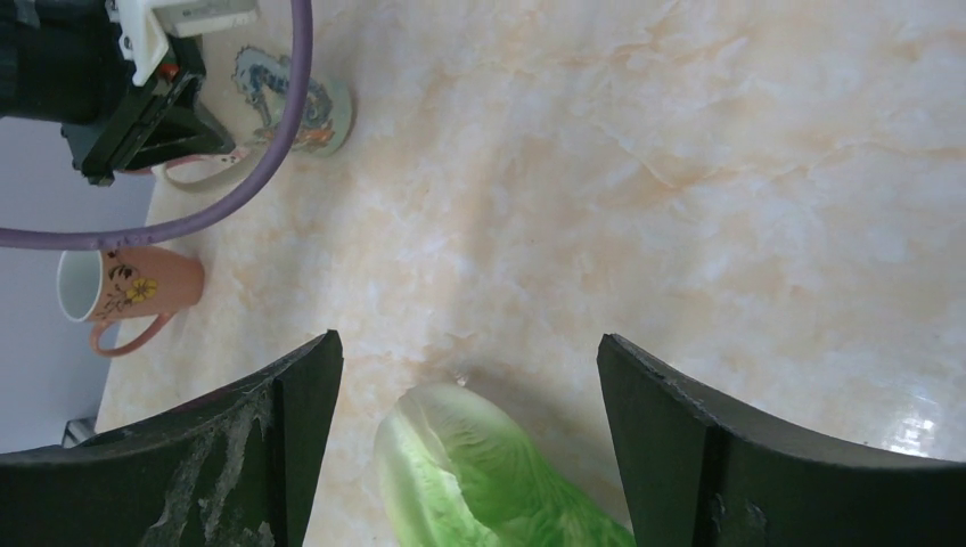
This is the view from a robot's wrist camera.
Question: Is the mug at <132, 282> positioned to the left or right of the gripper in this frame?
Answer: Left

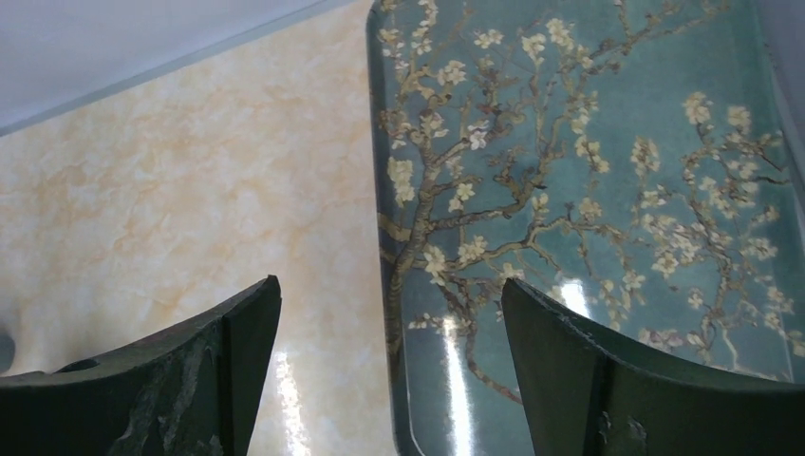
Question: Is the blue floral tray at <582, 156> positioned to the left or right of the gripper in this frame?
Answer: Right

